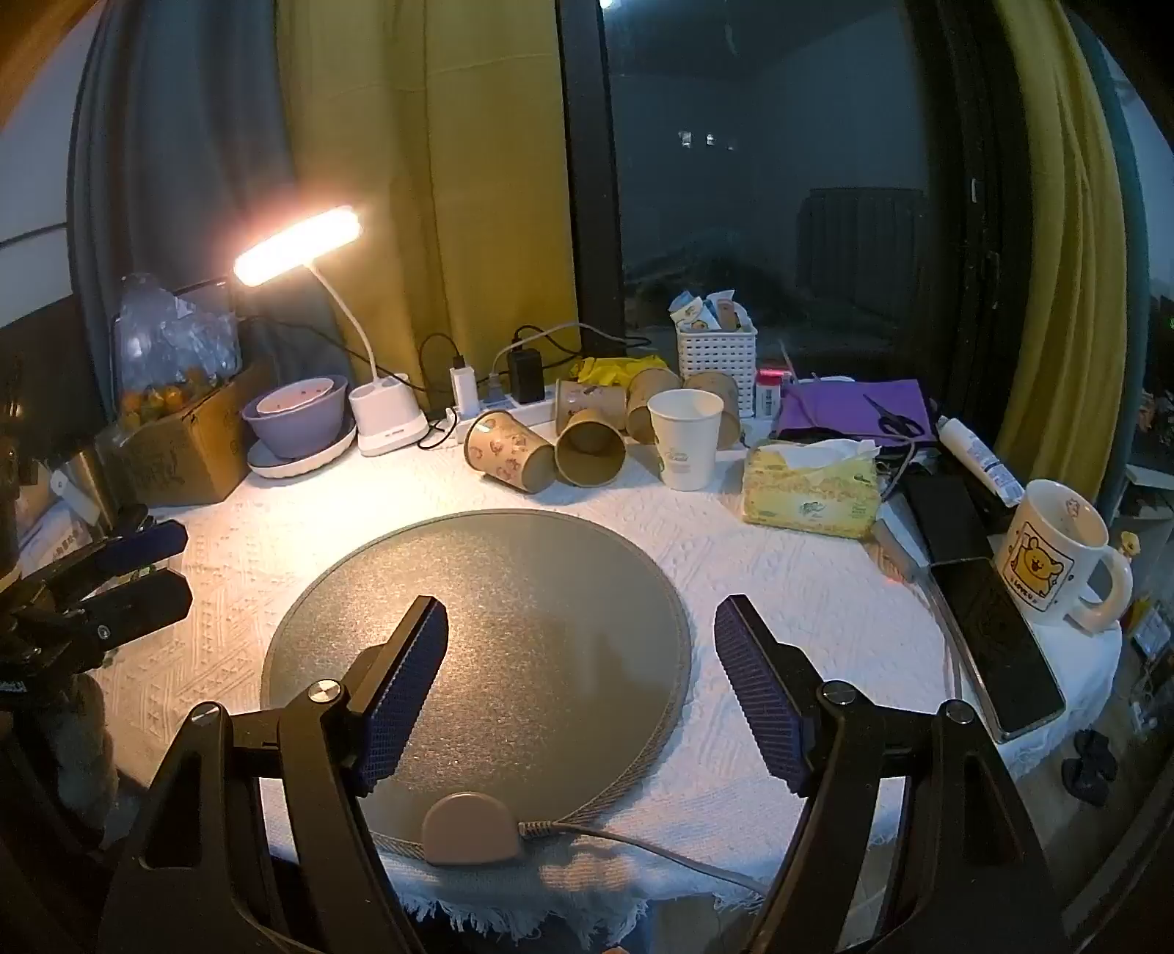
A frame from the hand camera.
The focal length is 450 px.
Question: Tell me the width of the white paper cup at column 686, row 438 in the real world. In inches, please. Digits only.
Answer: 2.3

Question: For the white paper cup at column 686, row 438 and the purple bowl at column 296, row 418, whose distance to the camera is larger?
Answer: purple bowl

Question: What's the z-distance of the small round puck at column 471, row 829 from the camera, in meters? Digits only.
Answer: 0.168

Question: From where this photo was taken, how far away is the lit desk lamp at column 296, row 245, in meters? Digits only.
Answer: 0.365

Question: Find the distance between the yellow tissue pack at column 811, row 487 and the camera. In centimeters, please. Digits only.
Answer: 33.8

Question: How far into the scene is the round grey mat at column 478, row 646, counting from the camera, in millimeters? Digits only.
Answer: 290

